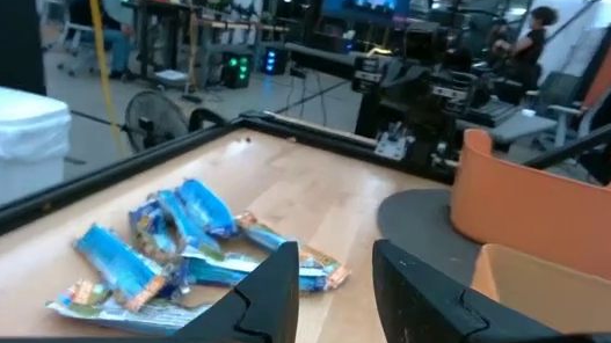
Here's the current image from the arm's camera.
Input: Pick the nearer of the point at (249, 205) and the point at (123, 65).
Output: the point at (249, 205)
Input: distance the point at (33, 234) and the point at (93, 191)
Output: 9 centimetres
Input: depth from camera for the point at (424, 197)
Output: 60 centimetres
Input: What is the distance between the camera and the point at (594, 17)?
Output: 369 centimetres
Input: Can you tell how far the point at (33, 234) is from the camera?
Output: 34 centimetres
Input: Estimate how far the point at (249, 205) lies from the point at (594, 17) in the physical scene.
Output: 455 centimetres
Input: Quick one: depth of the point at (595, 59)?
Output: 371 centimetres
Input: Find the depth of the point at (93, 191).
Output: 43 centimetres
